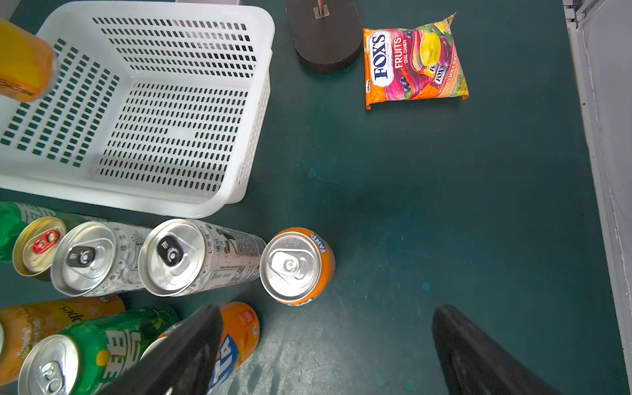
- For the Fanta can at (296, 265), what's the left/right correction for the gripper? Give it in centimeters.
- Approximately 2.4 centimeters left.
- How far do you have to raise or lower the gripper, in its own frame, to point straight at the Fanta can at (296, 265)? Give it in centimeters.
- You'd move 5.6 centimeters down.
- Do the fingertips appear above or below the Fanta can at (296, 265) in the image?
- The fingertips appear below the Fanta can at (296, 265) in the image.
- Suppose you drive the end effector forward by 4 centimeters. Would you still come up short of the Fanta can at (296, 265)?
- Yes
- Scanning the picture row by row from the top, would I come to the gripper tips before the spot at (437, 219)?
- No.
